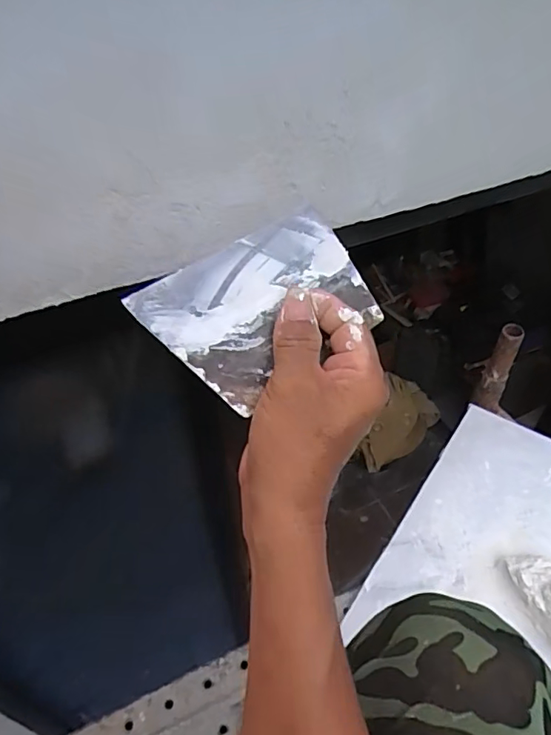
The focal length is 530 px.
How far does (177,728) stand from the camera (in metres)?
0.630

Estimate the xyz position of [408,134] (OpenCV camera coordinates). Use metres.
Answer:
(0.160, -0.280, 0.631)

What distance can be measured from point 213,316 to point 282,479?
3.96 inches

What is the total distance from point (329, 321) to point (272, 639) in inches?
6.83

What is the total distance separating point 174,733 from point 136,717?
5.1cm

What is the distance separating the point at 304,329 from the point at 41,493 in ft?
5.062

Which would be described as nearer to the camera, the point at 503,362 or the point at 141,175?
the point at 141,175

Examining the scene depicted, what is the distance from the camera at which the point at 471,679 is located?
297 mm

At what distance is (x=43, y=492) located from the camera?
62.69 inches

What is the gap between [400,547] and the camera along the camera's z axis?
767 mm

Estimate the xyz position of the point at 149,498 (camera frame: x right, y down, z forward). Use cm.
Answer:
(-36.4, 37.9, 152.3)

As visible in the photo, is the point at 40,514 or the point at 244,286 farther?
the point at 40,514

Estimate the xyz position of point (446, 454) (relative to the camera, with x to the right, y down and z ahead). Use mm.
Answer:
(288, 146, 883)

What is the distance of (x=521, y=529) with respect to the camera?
2.589 feet

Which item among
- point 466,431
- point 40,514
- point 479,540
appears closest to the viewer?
point 479,540

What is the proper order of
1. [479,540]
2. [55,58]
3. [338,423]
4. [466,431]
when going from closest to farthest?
[338,423], [55,58], [479,540], [466,431]

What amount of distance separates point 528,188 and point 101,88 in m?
0.678

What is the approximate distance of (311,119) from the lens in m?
0.508

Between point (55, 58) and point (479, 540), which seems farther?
point (479, 540)

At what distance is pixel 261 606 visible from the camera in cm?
27.2

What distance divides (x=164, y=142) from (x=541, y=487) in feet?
2.465

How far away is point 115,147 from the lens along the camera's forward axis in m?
0.470

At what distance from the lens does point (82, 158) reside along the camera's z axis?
1.637ft
